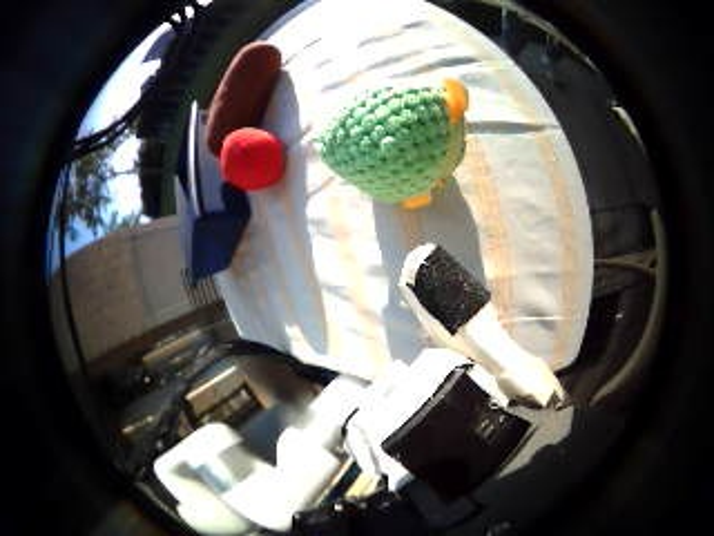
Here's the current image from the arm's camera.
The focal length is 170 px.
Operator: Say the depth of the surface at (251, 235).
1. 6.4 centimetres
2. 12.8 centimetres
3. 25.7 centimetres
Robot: 3
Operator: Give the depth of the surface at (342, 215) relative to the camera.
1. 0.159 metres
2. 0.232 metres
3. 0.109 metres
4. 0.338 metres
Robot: 1
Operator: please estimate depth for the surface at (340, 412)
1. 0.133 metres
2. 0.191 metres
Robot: 2
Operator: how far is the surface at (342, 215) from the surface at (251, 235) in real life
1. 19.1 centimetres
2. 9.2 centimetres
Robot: 1
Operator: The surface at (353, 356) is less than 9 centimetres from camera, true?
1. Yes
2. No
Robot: 2
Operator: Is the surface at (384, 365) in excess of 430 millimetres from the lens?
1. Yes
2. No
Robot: 2
